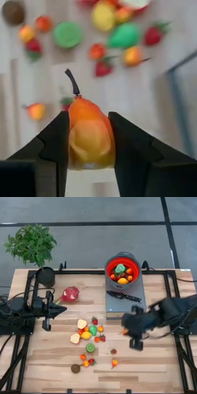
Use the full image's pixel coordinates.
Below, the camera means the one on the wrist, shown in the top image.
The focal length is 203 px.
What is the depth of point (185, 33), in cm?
37.9
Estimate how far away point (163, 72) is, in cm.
37.3
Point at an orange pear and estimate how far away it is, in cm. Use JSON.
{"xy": [89, 136], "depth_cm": 9.0}
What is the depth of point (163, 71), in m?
0.374
